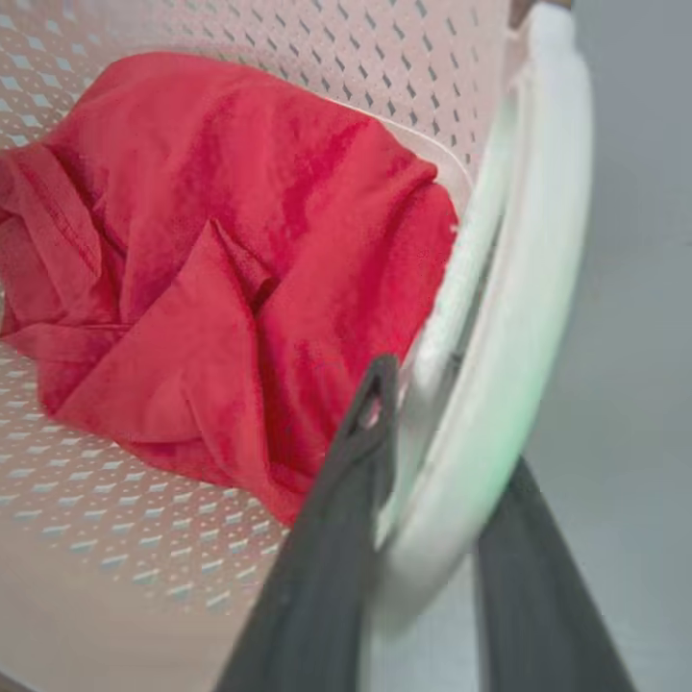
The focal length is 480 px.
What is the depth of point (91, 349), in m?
0.221
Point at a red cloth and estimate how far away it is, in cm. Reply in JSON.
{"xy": [218, 219], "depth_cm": 21.6}
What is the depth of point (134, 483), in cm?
19.6
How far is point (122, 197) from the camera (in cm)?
22.5
